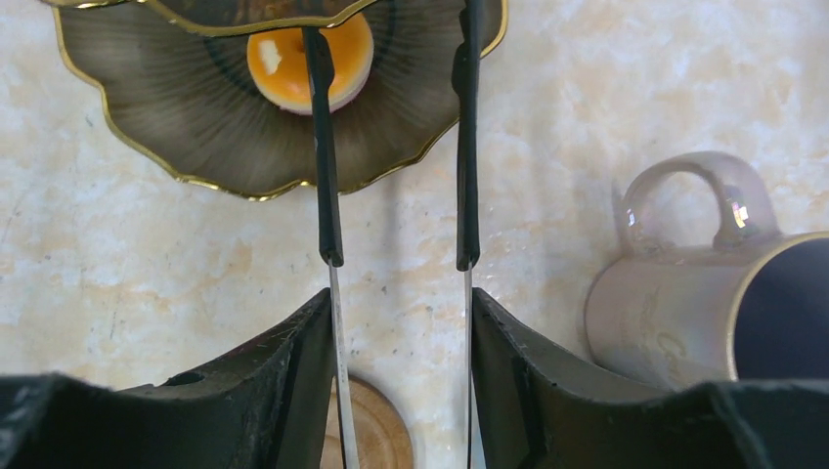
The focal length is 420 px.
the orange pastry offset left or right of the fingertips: left: 6.6 centimetres
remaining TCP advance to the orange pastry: 12.5 centimetres
